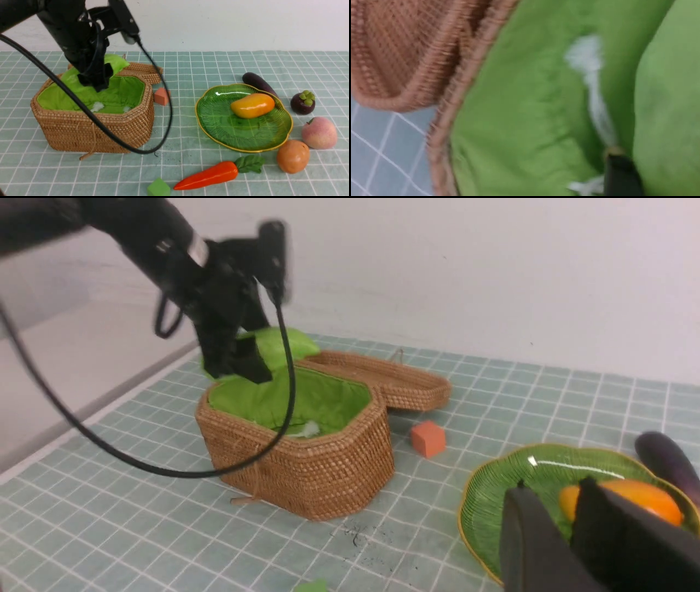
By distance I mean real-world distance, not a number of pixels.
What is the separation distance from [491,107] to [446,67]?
4.9 cm

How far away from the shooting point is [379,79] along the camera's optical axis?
38.9cm

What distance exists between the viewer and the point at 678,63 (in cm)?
9.5

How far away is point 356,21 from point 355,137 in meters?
0.118

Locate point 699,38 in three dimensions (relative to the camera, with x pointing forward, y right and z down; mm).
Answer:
(91, 33, -11)

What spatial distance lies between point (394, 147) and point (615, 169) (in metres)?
0.375

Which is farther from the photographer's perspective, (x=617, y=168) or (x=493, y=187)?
(x=493, y=187)

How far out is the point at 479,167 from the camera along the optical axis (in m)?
0.270

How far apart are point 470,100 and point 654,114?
17.2 cm

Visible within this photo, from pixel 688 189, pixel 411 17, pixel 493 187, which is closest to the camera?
pixel 688 189

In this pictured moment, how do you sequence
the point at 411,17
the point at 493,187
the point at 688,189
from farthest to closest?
1. the point at 411,17
2. the point at 493,187
3. the point at 688,189

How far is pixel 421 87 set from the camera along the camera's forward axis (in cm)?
31.1

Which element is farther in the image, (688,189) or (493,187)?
(493,187)

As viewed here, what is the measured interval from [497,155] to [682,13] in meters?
0.190

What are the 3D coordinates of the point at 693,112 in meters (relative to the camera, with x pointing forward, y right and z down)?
(0.089, 0.031, 0.003)

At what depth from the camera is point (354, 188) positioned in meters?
0.503

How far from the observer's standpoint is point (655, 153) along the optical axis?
0.097 metres

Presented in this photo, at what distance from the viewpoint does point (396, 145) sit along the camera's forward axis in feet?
1.488

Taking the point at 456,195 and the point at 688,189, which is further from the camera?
the point at 456,195

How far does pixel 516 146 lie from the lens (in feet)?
0.919

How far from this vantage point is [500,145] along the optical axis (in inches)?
10.87

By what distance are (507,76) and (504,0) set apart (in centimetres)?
4.3

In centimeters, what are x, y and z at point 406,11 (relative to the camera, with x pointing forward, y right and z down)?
(39.8, -9.5, -7.0)
